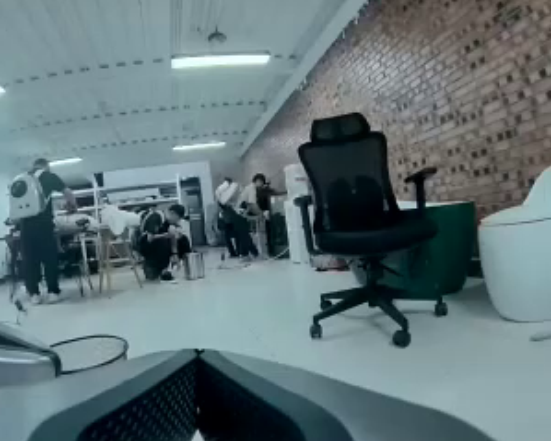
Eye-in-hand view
Prompt: Depth reading at the spot at column 358, row 233? Measure in metres. Number only.
Response: 1.14

Prompt: What's the depth of the spot at column 28, row 59 in this frame? Measure in metres. Number only.
Response: 2.26

Prompt: is the spot at column 330, row 187 further away than 0.9 metres from cam
(yes/no)
Response: yes

Prompt: Judging from the image, how far is the spot at column 161, row 334 from the spot at column 28, row 59? Measure in metres. Number only.
Response: 3.64

Prompt: Could you estimate how far the spot at column 354, row 96 is from the camera? Measure in metres. Number only.
Response: 2.79

Prompt: What's the z-distance of the spot at column 120, row 122 from the camera? Measure in metres. Number only.
Response: 4.44

Prompt: what is distance of the spot at column 323, row 143 to the camera
Measure in metres. Number only.
Response: 1.68

Prompt: So how far away from us is the spot at column 161, row 334 in this picture? Measure in metres. Number only.
Response: 1.35

